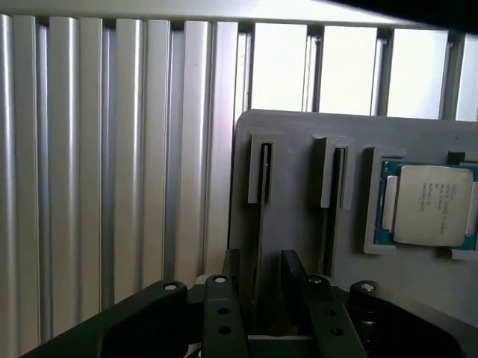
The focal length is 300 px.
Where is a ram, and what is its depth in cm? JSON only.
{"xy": [265, 178], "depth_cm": 14.6}
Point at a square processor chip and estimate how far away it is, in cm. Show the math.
Location: (433, 205)
Opposite edges: (428, 245), (437, 166)
Apparent size = sqrt((437 - 428)**2 + (245 - 166)**2) = 80 px
Actual size ~ 4.2 cm
Distance from the camera = focal length * actual size / apparent size = 300 * 4.2 / 80 = 15.8 cm
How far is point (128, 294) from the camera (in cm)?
18.5
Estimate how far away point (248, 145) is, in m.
0.169
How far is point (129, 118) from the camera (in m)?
0.176
